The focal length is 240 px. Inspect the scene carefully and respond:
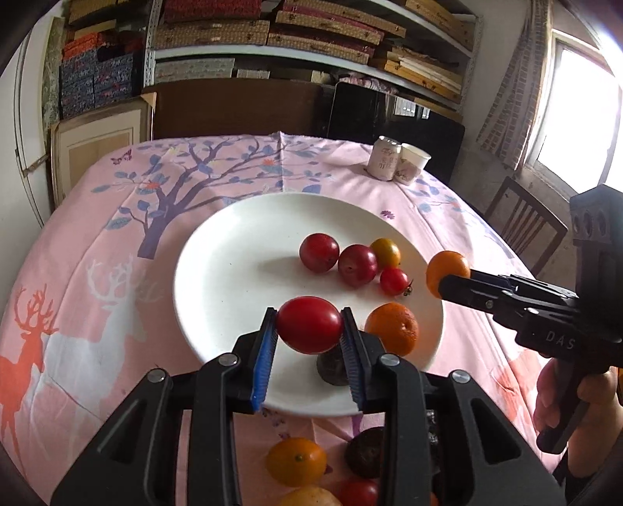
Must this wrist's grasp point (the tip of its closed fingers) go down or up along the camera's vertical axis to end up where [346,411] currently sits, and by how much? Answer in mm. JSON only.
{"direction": "down", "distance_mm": 63}

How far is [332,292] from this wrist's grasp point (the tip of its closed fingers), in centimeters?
10.7

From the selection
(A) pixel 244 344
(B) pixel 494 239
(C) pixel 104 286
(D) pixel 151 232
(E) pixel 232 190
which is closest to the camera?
(A) pixel 244 344

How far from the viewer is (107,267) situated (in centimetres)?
19.6

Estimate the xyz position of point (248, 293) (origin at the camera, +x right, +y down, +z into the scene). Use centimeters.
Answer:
(-5.6, 3.4, 21.6)

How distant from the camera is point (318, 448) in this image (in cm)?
11.1

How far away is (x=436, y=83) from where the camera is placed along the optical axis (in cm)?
101.8

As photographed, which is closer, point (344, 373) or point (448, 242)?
point (344, 373)

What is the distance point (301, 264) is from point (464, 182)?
1.63m

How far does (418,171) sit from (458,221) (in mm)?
149

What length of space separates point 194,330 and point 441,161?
1.64 meters

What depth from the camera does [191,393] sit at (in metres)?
0.06

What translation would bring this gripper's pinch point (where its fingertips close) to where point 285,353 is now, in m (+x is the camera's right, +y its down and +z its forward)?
(-0.018, 0.043, 0.049)

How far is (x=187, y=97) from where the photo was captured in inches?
32.46

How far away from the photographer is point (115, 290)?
18.3 centimetres

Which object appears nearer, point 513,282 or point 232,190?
point 513,282

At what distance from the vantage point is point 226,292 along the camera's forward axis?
21.0 cm

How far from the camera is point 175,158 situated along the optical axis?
0.41m

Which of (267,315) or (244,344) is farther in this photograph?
(267,315)

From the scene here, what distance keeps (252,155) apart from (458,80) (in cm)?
160.3

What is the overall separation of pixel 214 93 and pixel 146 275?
1046 millimetres

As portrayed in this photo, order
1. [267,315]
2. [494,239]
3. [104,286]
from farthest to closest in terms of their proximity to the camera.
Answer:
1. [494,239]
2. [104,286]
3. [267,315]

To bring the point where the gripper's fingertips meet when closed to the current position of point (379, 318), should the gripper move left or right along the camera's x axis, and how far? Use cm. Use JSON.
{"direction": "right", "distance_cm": 5.5}

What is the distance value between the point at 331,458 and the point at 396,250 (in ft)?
0.69

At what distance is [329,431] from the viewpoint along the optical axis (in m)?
0.14

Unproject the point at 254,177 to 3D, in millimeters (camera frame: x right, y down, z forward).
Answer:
(-94, -140, 401)

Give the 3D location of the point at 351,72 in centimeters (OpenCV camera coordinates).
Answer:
(24.1, -101.1, 101.9)
